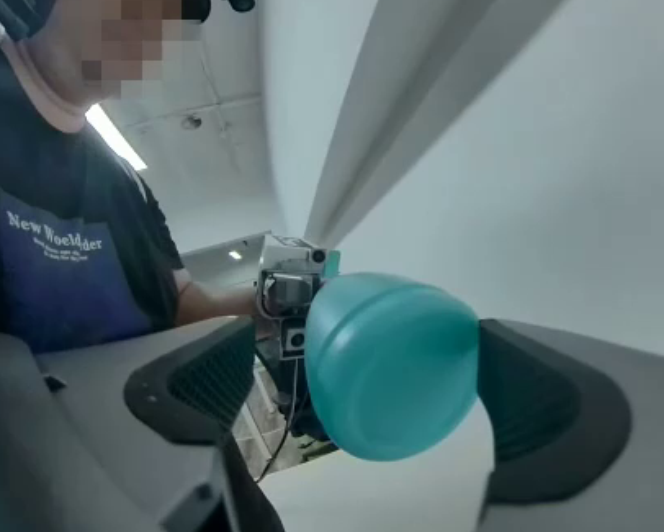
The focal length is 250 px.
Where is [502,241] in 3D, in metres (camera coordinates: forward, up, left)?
(0.400, 0.032, -0.316)

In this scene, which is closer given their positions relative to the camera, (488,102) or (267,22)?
(488,102)

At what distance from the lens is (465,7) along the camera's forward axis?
23.4cm

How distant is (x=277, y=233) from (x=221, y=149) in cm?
141.6

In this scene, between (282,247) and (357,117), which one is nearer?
(282,247)

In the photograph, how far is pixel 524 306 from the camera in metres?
0.40

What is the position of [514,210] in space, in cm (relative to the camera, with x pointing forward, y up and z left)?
(35.0, 8.0, -31.0)

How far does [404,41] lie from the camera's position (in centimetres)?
31.8

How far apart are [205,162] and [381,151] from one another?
333.1 centimetres

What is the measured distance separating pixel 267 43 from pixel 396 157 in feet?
4.25

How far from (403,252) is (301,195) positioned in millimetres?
719

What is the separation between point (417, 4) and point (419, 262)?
0.64m

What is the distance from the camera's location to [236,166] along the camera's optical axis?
342.4 cm

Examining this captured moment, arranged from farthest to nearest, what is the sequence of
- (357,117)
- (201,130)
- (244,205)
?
(244,205), (201,130), (357,117)

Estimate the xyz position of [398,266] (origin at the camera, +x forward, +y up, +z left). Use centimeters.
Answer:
(85.6, -0.5, -23.0)

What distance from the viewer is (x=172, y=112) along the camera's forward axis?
2109 mm

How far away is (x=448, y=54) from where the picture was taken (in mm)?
320

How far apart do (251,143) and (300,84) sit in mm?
2557

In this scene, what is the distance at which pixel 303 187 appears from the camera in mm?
1164

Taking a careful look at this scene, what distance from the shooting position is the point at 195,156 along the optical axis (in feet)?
9.64

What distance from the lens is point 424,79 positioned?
0.41m

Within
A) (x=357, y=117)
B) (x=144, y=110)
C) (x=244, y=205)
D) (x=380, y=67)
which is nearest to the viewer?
(x=380, y=67)

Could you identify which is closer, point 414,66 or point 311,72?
point 414,66
